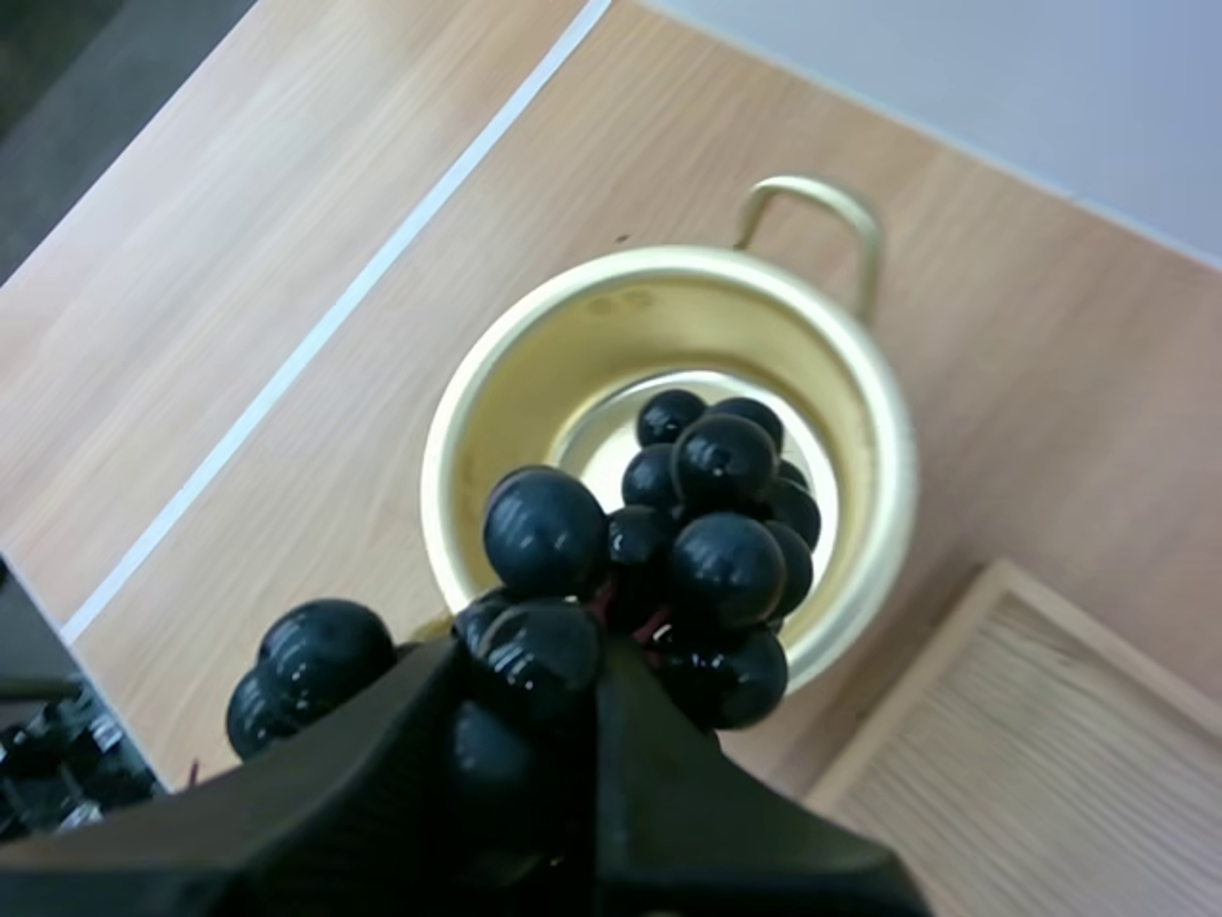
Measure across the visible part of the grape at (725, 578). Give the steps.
Physical span: about 1.8 cm
Edges: (714, 623), (741, 516)
Apparent span = sqrt((741 - 714)^2 + (623 - 516)^2) = 110 px
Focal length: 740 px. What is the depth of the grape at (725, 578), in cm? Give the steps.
Distance = focal length * physical span / apparent span = 740 * 1.8 / 110 = 12.1 cm
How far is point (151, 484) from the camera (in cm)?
38.7
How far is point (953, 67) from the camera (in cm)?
29.1
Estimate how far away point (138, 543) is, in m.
0.379
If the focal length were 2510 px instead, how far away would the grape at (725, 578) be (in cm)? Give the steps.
Distance = focal length * physical span / apparent span = 2510 * 1.8 / 110 = 41.1 cm
